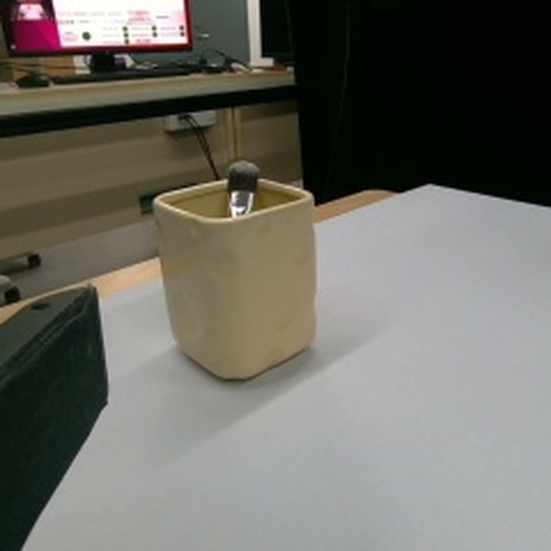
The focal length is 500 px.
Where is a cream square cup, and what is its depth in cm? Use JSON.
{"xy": [237, 260], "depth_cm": 27.7}
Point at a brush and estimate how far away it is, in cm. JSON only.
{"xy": [244, 171], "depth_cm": 34.0}
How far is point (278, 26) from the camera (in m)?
1.951
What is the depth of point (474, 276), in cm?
44.5
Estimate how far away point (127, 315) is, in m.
0.407
